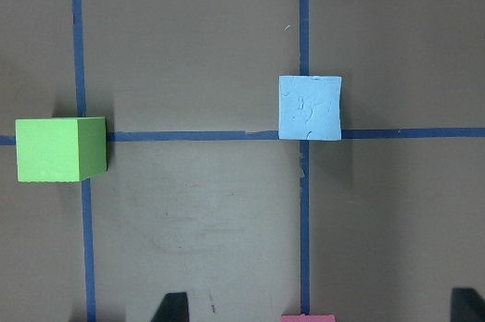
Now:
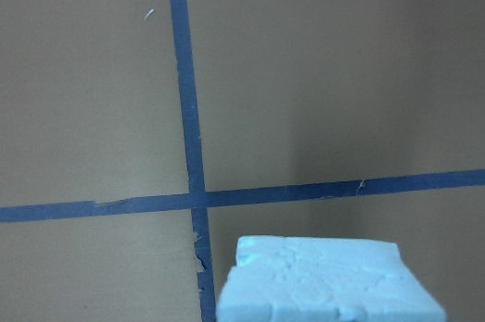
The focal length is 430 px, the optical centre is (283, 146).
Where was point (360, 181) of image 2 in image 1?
[398, 130]
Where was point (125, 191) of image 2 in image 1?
[263, 126]
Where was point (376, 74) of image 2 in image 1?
[411, 69]
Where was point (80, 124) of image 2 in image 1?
[241, 86]
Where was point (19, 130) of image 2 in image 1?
[206, 87]
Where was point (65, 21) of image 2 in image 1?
[240, 28]
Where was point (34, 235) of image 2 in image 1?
[208, 149]
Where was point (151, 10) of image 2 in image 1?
[288, 25]
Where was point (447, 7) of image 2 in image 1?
[453, 35]
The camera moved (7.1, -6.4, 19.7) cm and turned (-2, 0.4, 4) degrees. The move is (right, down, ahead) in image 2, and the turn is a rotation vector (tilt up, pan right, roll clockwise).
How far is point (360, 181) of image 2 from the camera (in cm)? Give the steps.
Same point in image 1: (398, 130)
Lens distortion: small
Corrected for the turn = (398, 130) rotated by (2, -0.4, -4) degrees = (393, 107)
Parallax in y = 107 - 181 = -74 px
Pixels from centre = 107 - 146 = -39 px
Depth = (focal length · move down - pixels from centre · move ahead) / parallax = (430 · (-6.4) - (-39) · 19.7) / (-74) = (-2752 - (-768.3)) / (-74) = -1983.7 / (-74) = 26.8 cm
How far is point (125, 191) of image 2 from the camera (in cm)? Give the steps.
Same point in image 1: (263, 126)
Lens distortion: small
Corrected for the turn = (263, 126) rotated by (2, -0.4, -4) degrees = (258, 112)
Parallax in x = 258 - 125 = 133 px
Pixels from centre = 258 - 283 = -25 px
Depth = (focal length · move right - pixels from centre · move ahead) / parallax = (430 · 7.1 - (-25) · 19.7) / 133 = (3053 - (-492.5)) / 133 = 3545.5 / 133 = 26.7 cm
